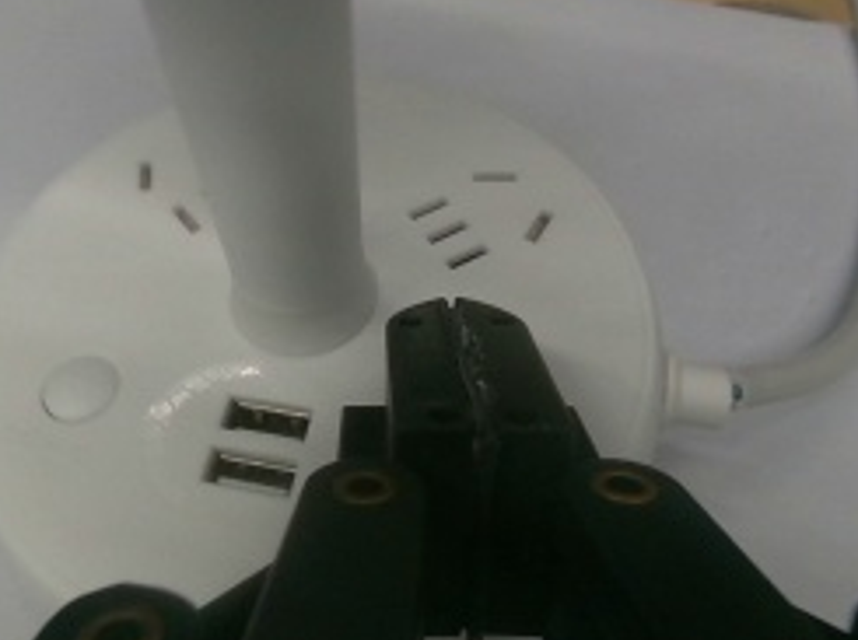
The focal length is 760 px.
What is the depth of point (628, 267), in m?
0.129
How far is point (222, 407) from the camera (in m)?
0.116
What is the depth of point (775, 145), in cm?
18.5
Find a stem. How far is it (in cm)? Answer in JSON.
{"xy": [246, 103], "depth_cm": 8.4}
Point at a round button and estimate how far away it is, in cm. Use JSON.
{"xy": [75, 386], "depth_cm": 11.9}
